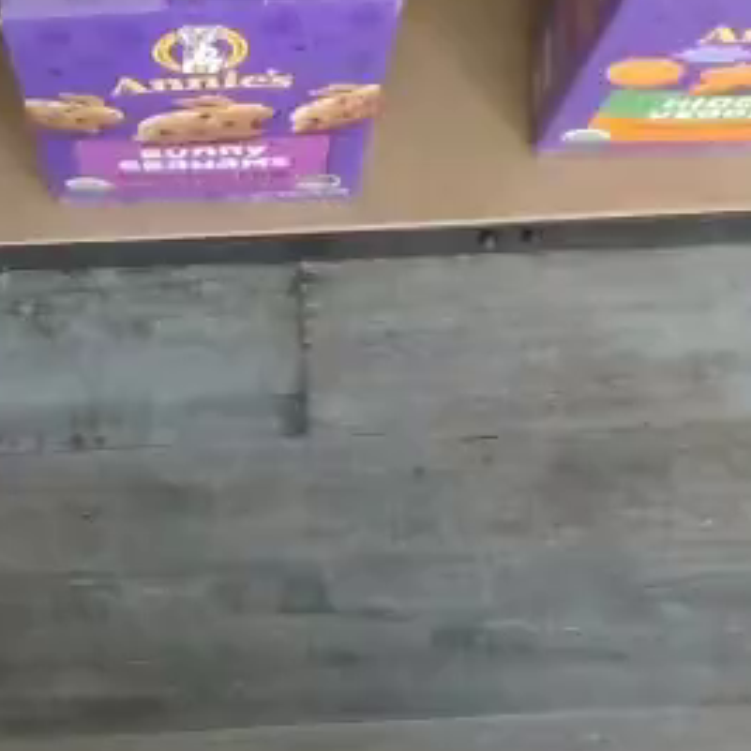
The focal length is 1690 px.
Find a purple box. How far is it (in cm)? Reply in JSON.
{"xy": [201, 57], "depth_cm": 61.8}
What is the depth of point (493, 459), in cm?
83.0
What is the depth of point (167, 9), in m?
0.58
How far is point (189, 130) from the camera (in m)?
0.69
